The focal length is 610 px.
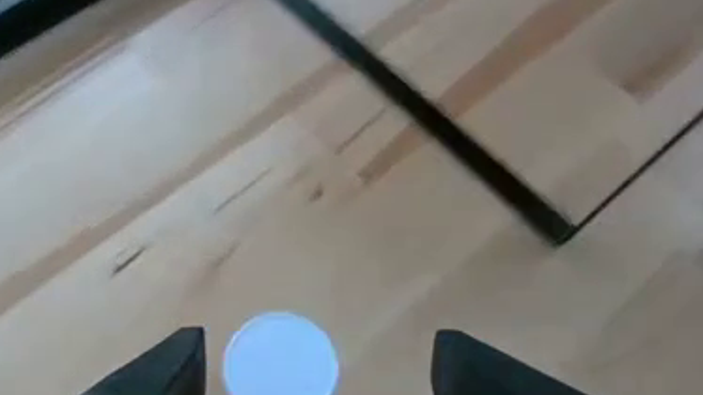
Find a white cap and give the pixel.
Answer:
[281,371]

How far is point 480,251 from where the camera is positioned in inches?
8.66

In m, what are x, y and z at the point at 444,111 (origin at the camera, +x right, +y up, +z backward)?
(0.035, 0.033, -0.247)

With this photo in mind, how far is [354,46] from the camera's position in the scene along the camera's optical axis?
0.846 feet

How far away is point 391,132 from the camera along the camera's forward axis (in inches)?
9.43

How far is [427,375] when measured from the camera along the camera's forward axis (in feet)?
0.644

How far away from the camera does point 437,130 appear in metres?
0.242

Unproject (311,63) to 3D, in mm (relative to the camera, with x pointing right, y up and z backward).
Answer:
(-17, 54, -251)

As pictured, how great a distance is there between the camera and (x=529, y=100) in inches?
10.03

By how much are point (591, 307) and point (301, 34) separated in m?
0.152

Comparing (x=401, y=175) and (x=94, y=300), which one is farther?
(x=401, y=175)

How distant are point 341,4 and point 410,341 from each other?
5.79 inches

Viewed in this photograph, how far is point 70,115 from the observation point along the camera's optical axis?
22.6 centimetres

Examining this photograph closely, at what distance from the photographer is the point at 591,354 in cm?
20.7

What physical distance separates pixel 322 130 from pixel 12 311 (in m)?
0.128

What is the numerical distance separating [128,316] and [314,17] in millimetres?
146

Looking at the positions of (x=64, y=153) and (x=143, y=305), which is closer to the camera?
(x=143, y=305)
